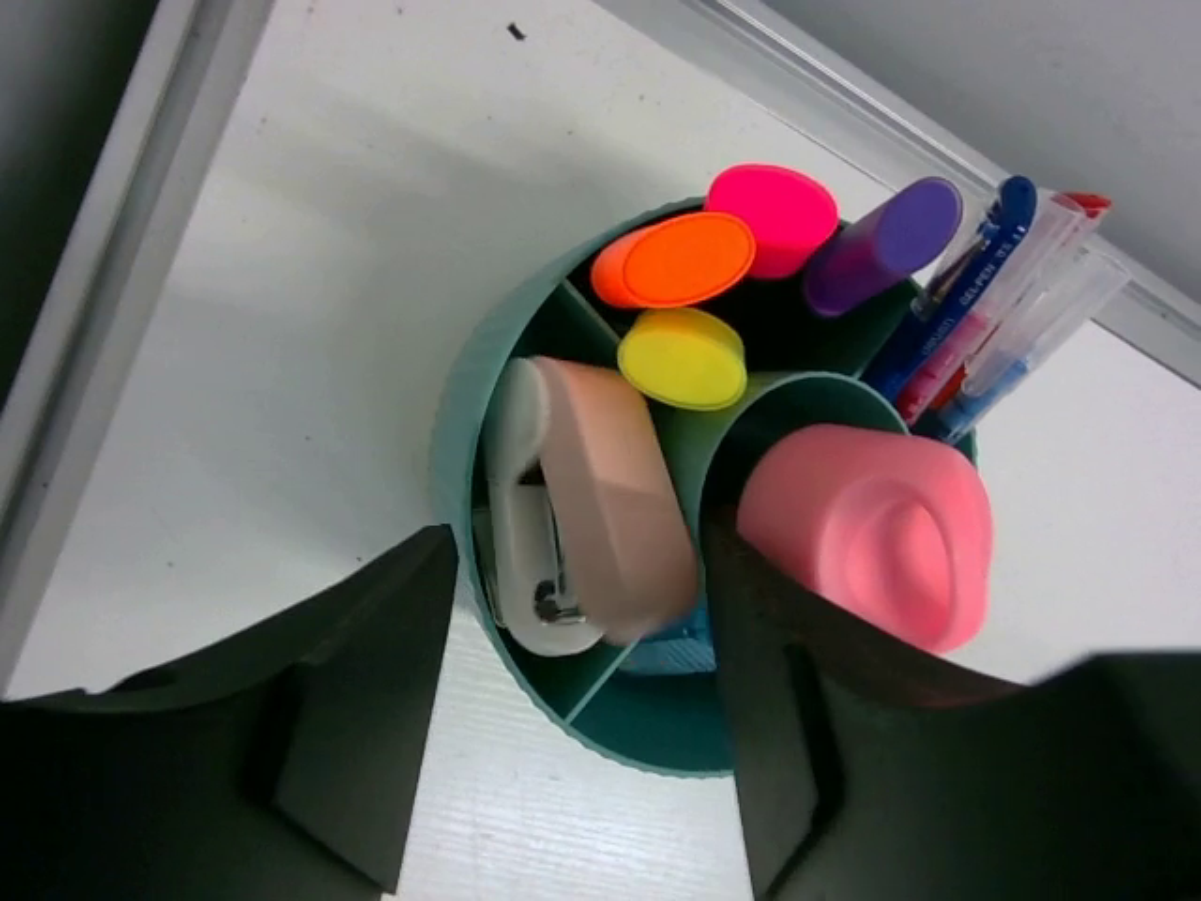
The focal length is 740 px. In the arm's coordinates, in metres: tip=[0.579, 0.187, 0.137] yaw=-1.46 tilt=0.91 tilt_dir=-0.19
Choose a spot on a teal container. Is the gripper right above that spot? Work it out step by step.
Teal container: pixel (661, 723)
Spot straight below the gripper: (574, 542)
Error right in the picture ≈ 0.040 m
Error up in the picture ≈ -0.059 m
Picture right, in the arm's axes = (cos(yaw), sin(yaw)) = (cos(-1.46), sin(-1.46)) = (0.111, -0.994)
Picture up, in the arm's axes = (-sin(yaw), cos(yaw)) = (0.994, 0.111)
Move = error right × picture right + error up × picture up = 0.040 × (0.111, -0.994) + (-0.059) × (0.994, 0.111) = (-0.054, -0.046) m
New position = tip + move = (0.579, 0.187) + (-0.054, -0.046) = (0.525, 0.141) m
Distance to move = √((-0.054)² + (-0.046)²) = 0.071 m
Lined up (within 0.02 m)? 0.071 ≥ 0.02, so no
